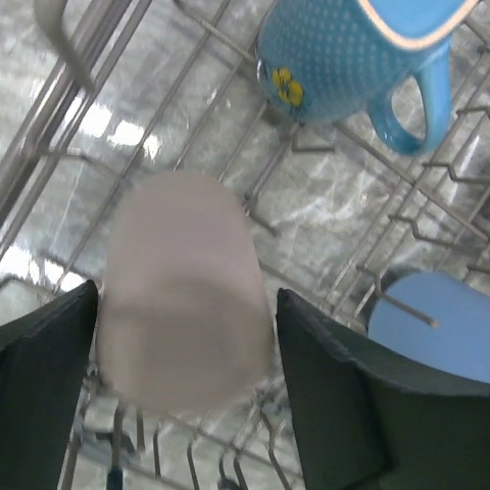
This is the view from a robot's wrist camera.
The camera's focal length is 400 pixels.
Measured from the fingertips, the blue mug located at x=334, y=56 is 12.7 cm away.
Distance from the fingertips to the beige cup located at x=185, y=344: 2.4 cm.
